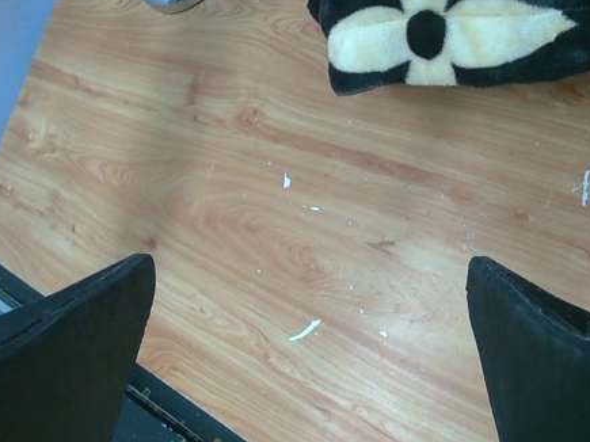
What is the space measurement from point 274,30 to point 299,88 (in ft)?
0.253

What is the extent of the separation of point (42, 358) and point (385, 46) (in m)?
0.279

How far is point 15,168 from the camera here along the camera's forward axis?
728 millimetres

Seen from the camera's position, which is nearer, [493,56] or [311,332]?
[493,56]

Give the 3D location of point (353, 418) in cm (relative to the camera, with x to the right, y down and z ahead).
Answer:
(4.7, 15.7, 42.4)

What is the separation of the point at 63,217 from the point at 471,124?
19.39 inches

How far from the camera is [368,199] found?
449 mm

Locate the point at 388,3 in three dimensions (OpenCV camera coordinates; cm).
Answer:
(5.7, -13.2, 31.1)

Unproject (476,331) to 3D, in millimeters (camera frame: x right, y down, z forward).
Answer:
(49, 30, 139)

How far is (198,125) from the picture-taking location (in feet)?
1.858

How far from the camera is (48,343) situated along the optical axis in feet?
0.321

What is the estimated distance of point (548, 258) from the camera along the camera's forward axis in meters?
0.367

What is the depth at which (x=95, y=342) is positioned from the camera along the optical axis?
11.7cm

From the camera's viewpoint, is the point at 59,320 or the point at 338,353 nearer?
the point at 59,320

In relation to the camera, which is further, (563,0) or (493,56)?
(493,56)

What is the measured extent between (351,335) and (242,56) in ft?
1.013

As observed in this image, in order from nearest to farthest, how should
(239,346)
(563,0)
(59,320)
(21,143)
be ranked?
(59,320)
(563,0)
(239,346)
(21,143)

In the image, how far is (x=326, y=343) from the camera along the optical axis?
1.468ft

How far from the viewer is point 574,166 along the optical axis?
36.8 centimetres

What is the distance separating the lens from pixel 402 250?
16.79 inches

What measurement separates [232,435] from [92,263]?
0.851 ft

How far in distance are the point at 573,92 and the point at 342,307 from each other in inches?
9.72

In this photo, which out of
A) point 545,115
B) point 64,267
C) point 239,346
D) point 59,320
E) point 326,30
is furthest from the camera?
point 64,267
